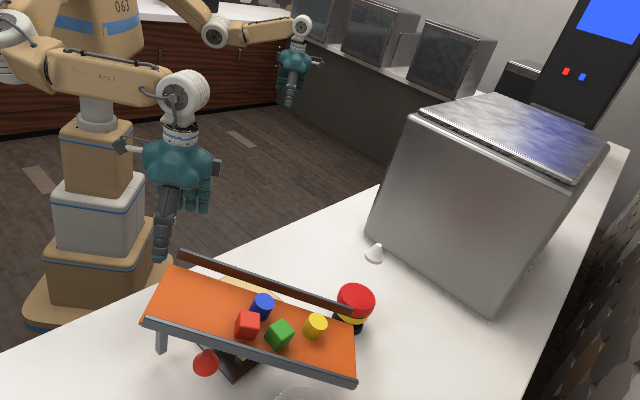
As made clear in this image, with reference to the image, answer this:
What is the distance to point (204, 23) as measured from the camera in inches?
56.75

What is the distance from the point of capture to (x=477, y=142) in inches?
37.43

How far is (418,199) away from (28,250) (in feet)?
6.754

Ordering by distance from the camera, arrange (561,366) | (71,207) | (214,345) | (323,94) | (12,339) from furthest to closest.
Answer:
1. (323,94)
2. (561,366)
3. (12,339)
4. (71,207)
5. (214,345)

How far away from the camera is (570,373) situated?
177.5 centimetres

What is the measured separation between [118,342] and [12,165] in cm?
252.9

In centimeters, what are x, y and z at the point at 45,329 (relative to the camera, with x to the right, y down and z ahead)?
(-108.2, 51.0, 155.8)

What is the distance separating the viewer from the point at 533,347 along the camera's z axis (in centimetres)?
100.6

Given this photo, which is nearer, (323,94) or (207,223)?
(207,223)

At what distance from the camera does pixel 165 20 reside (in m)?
3.160

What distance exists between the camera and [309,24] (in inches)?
56.85

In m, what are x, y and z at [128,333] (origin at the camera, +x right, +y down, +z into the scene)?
(-0.374, 0.260, 0.771)

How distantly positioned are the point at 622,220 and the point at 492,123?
9.820 ft

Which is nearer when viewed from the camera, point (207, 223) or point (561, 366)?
point (561, 366)

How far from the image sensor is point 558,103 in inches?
103.52

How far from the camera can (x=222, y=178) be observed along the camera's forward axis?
3.088m

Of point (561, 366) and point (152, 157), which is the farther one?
point (561, 366)

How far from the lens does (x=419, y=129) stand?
3.322 feet

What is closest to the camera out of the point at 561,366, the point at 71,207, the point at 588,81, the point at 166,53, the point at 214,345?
the point at 214,345

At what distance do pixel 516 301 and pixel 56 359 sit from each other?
3.702 feet

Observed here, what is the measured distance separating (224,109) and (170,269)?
3.728m

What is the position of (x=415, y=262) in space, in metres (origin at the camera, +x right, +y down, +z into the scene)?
(0.273, 0.179, 1.130)

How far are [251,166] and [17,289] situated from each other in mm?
1857
